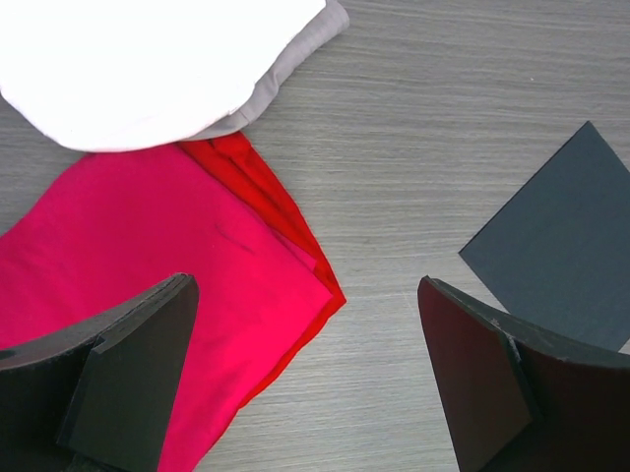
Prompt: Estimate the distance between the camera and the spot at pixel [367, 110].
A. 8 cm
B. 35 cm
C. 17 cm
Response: B

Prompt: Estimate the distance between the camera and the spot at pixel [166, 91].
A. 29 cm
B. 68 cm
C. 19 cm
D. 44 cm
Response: A

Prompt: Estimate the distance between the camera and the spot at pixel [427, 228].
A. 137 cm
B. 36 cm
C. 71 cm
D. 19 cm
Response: B

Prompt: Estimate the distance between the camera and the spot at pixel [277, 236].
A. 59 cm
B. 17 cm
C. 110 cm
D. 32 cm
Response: D

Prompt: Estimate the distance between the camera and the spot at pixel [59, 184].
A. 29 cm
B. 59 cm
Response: A

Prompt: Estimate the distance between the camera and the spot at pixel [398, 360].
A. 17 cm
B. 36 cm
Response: B

